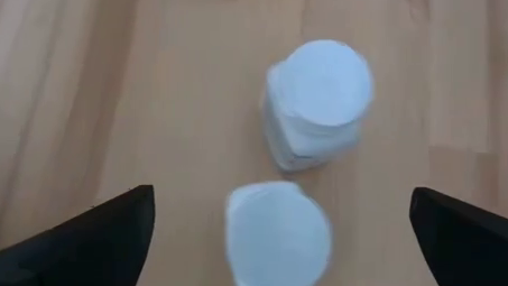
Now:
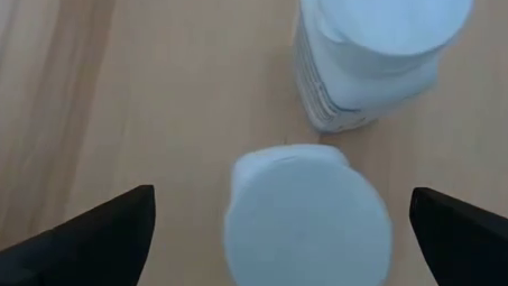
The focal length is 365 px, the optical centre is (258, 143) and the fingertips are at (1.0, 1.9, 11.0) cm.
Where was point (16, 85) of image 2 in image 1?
[46, 132]
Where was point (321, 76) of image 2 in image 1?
[284, 135]
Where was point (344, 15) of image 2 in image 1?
[296, 99]
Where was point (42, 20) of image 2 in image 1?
[66, 83]
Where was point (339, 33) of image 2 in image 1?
[293, 111]
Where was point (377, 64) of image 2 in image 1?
[317, 130]
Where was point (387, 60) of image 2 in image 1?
[323, 128]
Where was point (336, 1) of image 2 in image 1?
[291, 92]
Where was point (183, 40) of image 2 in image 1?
[179, 102]
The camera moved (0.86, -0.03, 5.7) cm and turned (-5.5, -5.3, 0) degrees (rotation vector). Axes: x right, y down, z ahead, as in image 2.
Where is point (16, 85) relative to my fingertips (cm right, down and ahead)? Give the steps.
Same point in image 1: (46, 132)
Lens distortion: small
Without the rotation = (46, 132) rotated by (5.5, 5.3, 0) degrees = (88, 98)
Disparity in x = 88 - 16 = 72 px
Pixels from centre = 88 - 258 = -170 px
Depth = (focal length · move right - pixels from centre · move ahead) / disparity = (365 · 0.86 - (-170) · 5.7) / 72 = (313.9 - (-969)) / 72 = 1282.9 / 72 = 17.8 cm
Right of the camera ≈ -12.0 cm
Down from the camera ≈ -2.9 cm
Offset = (right, down, depth) - fingertips = (-12.0, -2.9, 17.8) - (1.0, 1.9, 11.0) = (-13.0, -4.8, 6.8) cm
Between the fingers? no
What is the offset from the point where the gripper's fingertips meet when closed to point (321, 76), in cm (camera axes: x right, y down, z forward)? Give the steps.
Same point in image 1: (284, 135)
Lens distortion: small
Without the rotation = (284, 135) rotated by (5.5, 5.3, 0) degrees = (319, 99)
Disparity in y = 99 - 76 = 23 px
Pixels from centre = 99 - 143 = -44 px
Depth = (focal length · move down - pixels from centre · move ahead) / disparity = (365 · (-0.03) - (-44) · 5.7) / 23 = (-10.95 - (-250.8)) / 23 = 239.85 / 23 = 10.4 cm
Right of the camera = (x - centre x) · depth / focal length = (321 - 258) · 10.4 / 365 = 1.8 cm
Down from the camera = (y - centre y) · depth / focal length = (76 - 143) · 10.4 / 365 = -1.9 cm
Offset = (right, down, depth) - fingertips = (1.8, -1.9, 10.4) - (1.0, 1.9, 11.0) = (0.8, -3.8, -0.6) cm
Between the fingers? no
